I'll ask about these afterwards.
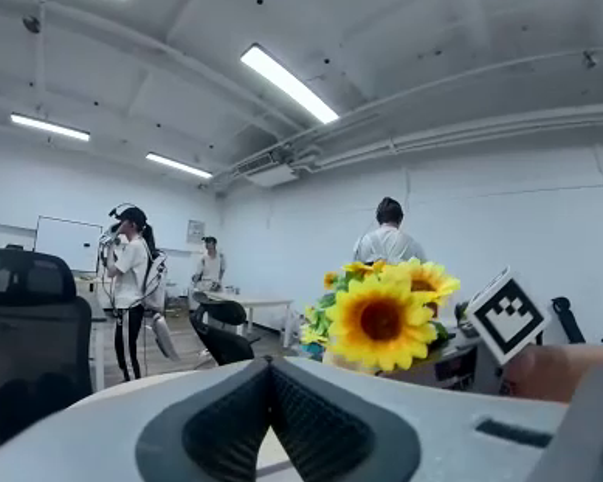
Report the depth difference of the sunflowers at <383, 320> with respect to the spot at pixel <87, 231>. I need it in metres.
-3.26 m
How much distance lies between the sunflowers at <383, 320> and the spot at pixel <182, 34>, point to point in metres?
3.35 m
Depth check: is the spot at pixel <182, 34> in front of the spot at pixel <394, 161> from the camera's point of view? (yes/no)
yes
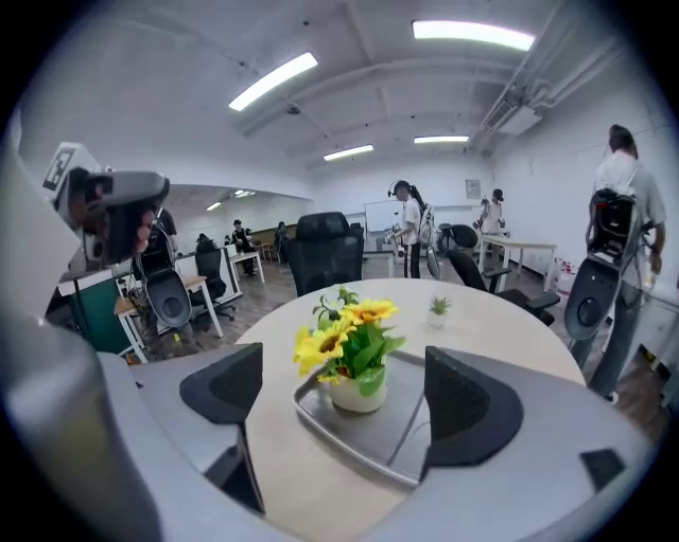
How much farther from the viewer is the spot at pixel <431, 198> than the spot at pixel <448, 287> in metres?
3.65 m
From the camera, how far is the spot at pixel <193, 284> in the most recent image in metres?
1.34 m
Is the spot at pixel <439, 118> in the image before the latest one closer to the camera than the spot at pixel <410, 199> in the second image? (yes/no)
no
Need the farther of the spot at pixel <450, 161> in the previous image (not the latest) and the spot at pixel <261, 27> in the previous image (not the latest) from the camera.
the spot at pixel <450, 161> in the previous image (not the latest)
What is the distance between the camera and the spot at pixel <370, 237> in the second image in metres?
5.37 m
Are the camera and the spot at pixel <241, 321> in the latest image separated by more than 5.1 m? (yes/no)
no
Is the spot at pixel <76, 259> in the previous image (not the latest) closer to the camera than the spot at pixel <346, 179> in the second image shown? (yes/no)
yes
